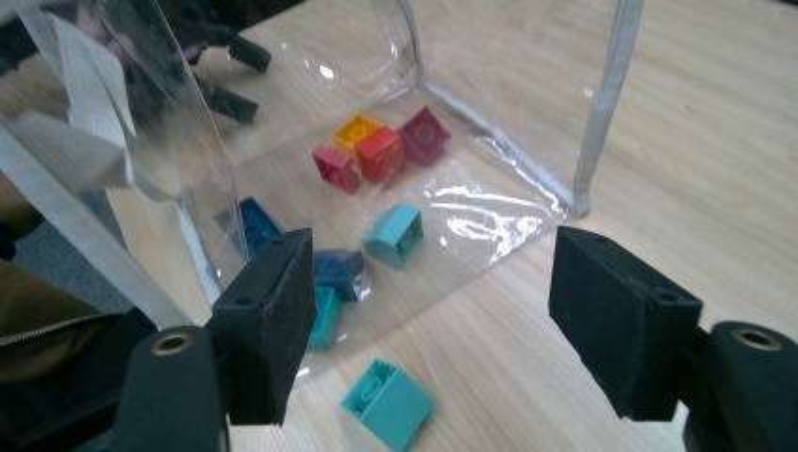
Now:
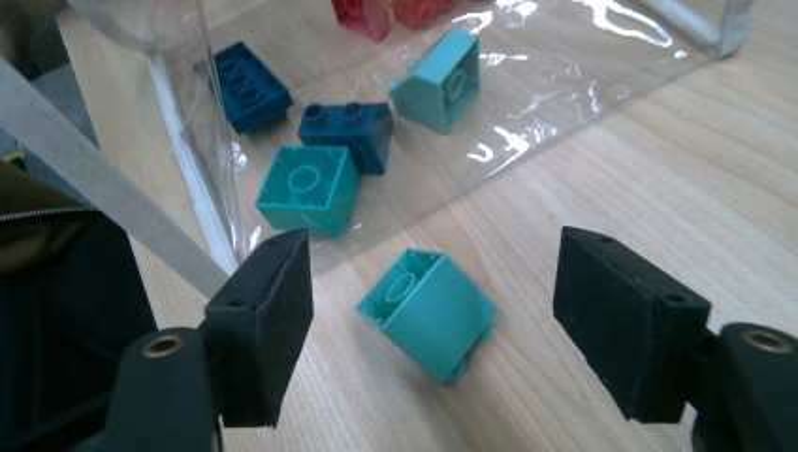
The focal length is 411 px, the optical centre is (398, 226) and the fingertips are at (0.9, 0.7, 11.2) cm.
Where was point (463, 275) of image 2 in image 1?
[411, 381]
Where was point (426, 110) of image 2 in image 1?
[387, 255]
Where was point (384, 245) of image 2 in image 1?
[360, 355]
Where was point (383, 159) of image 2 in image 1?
[357, 291]
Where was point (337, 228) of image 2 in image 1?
[326, 345]
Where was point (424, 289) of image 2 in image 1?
[386, 391]
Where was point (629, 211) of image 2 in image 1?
[521, 328]
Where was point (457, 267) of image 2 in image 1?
[407, 376]
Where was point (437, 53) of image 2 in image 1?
[394, 220]
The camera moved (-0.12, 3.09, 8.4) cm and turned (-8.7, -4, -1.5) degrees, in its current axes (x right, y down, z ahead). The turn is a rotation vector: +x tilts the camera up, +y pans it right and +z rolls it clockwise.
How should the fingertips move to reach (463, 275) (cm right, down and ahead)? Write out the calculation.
Same point in image 1: (411, 381)
Lens distortion: small
With the camera's turn undone = (411, 381) rotated by (8.7, 4, 1.5) degrees = (436, 314)
Disparity in y = 314 - 275 = 39 px
Pixels from centre = 314 - 226 = 88 px
Depth = (focal length * move down - pixels from centre * move ahead) / disparity = (411 * 3.09 - 88 * 8.4) / 39 = (1269.99 - 739.2) / 39 = 530.79 / 39 = 13.6 cm
Right of the camera = (x - centre x) * depth / focal length = (463 - 398) * 13.6 / 411 = 2.2 cm
Down from the camera = (y - centre y) * depth / focal length = (275 - 226) * 13.6 / 411 = 1.6 cm
From the fingertips = (right, down, depth) - fingertips = (2.2, 1.6, 13.6) - (0.9, 0.7, 11.2) = (1.3, 0.9, 2.4) cm
Between the fingers? no
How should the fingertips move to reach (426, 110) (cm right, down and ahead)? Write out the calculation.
Same point in image 1: (387, 255)
Lens distortion: small
With the camera's turn undone = (387, 255) rotated by (8.7, 4, 1.5) degrees = (416, 193)
Disparity in y = 193 - 110 = 83 px
Pixels from centre = 193 - 226 = -33 px
Depth = (focal length * move down - pixels from centre * move ahead) / disparity = (411 * 3.09 - (-33) * 8.4) / 83 = (1269.99 - (-277.2)) / 83 = 1547.19 / 83 = 18.6 cm
Right of the camera = (x - centre x) * depth / focal length = (426 - 398) * 18.6 / 411 = 1.3 cm
Down from the camera = (y - centre y) * depth / focal length = (110 - 226) * 18.6 / 411 = -5.2 cm
From the fingertips = (right, down, depth) - fingertips = (1.3, -5.2, 18.6) - (0.9, 0.7, 11.2) = (0.4, -5.9, 7.4) cm
Between the fingers? no
